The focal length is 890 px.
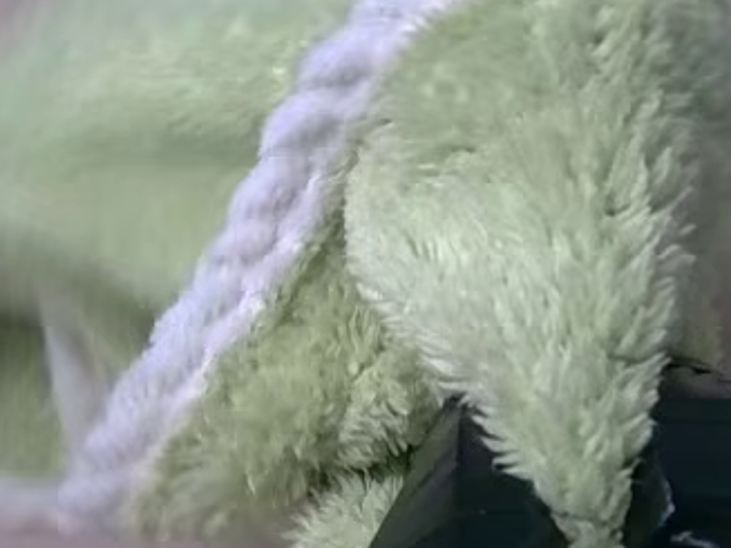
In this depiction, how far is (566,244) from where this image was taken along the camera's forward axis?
7.0cm

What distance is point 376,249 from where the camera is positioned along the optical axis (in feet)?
0.267

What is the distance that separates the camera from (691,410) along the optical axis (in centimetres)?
6.5

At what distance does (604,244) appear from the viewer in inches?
2.74

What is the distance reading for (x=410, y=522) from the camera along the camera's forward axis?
6.4 centimetres

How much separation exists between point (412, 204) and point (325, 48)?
0.077 feet

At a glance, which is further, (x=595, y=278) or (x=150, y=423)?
(x=150, y=423)

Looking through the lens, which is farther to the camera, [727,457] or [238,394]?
[238,394]

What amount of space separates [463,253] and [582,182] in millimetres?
12

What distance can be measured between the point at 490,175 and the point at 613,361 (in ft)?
0.066

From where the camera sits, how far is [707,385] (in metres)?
0.068

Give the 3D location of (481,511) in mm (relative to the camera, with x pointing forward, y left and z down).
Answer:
(61, -8, 17)

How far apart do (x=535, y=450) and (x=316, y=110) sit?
0.043 metres

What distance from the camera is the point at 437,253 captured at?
0.076m

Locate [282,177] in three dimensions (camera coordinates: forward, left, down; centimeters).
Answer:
(9.2, 0.8, -1.0)

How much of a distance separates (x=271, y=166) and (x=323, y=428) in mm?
27

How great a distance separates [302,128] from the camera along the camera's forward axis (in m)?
0.091

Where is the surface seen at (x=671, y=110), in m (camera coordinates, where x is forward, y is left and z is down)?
(0.075, -0.027, -0.014)

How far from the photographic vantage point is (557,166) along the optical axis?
0.073 m

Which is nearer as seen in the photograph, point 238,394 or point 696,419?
point 696,419
